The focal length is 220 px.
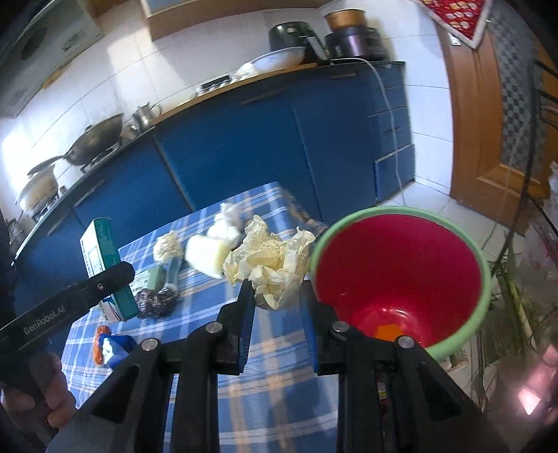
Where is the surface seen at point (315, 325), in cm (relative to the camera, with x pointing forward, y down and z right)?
(7.9, 3.9, 1.5)

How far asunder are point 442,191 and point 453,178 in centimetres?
16.8

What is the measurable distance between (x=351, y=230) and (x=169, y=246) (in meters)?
0.291

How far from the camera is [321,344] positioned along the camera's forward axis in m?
0.070

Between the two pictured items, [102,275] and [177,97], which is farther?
[177,97]

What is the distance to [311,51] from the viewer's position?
713mm

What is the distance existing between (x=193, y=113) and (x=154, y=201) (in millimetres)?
311

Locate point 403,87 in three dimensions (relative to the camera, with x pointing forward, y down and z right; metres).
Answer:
(0.871, -0.781, 0.698)

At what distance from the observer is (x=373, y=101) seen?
0.831 meters

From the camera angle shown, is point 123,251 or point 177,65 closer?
point 123,251

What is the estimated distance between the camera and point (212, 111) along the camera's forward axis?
58.2 centimetres

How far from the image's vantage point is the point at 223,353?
0.066m

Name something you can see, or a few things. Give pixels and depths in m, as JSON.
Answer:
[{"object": "pale ball", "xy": [168, 249], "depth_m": 0.312}]

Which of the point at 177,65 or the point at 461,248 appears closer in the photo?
the point at 461,248

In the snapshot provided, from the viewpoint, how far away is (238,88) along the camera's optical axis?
581 millimetres

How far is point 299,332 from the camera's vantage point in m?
0.184

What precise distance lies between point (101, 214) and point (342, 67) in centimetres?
106.8

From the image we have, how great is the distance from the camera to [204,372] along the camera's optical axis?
0.171 feet
